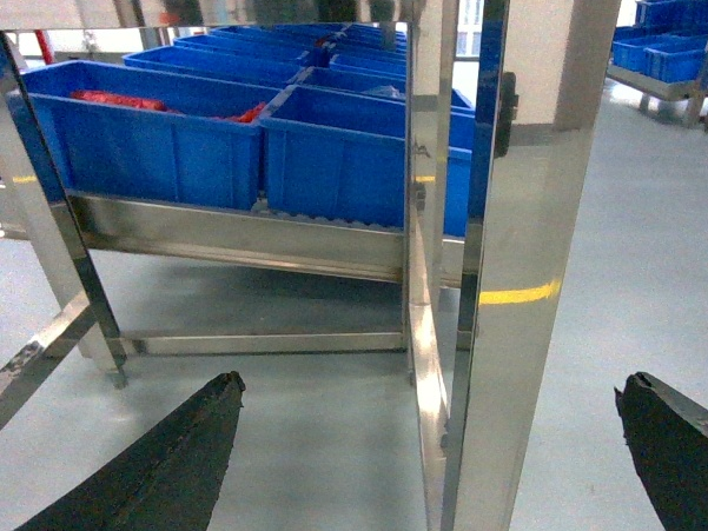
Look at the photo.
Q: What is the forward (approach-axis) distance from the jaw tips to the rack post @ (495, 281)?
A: 10.6 centimeters
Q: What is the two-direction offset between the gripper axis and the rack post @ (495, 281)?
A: right by 3.8 centimeters, then down by 3.5 centimeters
